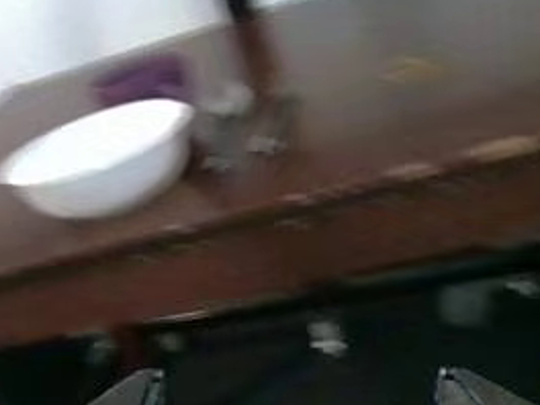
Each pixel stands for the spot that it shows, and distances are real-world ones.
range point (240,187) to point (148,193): 8.0 cm.
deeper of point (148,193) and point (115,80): Point (115,80).
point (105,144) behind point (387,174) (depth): 17.1 cm.
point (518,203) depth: 56.2 cm.
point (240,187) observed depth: 63.1 cm.
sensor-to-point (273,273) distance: 60.7 cm.
